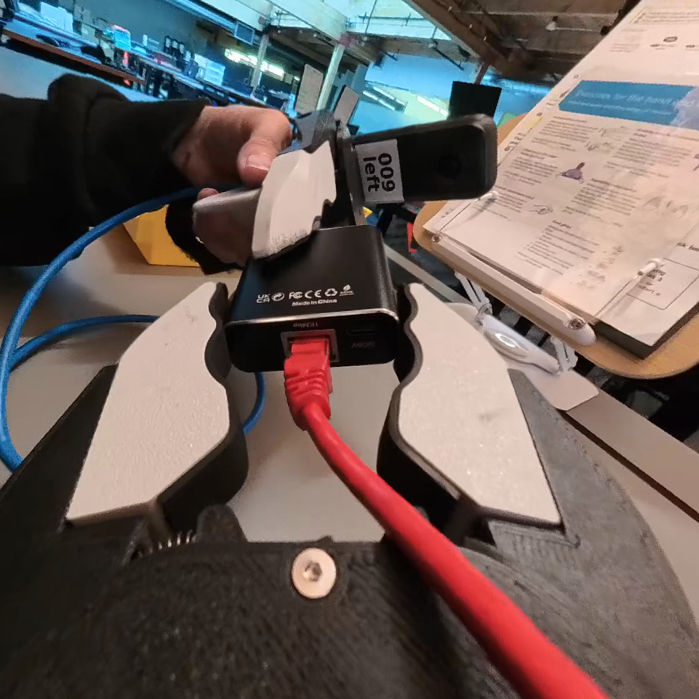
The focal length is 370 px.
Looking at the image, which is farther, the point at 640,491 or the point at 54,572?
the point at 640,491

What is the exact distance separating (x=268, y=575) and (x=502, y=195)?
0.518 m

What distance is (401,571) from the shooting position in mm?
55

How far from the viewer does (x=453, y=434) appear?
78 millimetres

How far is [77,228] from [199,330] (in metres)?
0.197

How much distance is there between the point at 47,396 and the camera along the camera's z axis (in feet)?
0.652

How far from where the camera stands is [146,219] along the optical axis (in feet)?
1.061

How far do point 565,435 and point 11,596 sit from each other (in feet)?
0.310

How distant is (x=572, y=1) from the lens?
4.648m

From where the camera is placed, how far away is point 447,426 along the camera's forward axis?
80 millimetres

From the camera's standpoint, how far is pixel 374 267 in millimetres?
124

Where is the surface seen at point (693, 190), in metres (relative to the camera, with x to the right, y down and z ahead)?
(0.324, -0.154, 0.375)

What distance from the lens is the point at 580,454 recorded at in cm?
7.7

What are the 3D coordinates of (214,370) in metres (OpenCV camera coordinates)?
(-0.034, 0.005, 0.090)

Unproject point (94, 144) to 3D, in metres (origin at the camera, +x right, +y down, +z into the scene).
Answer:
(-0.152, -0.123, 0.198)

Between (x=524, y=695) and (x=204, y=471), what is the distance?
52 mm

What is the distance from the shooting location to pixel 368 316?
0.109 m

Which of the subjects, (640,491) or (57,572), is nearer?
(57,572)

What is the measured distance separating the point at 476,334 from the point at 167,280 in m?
0.327

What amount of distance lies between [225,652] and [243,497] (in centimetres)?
16.9
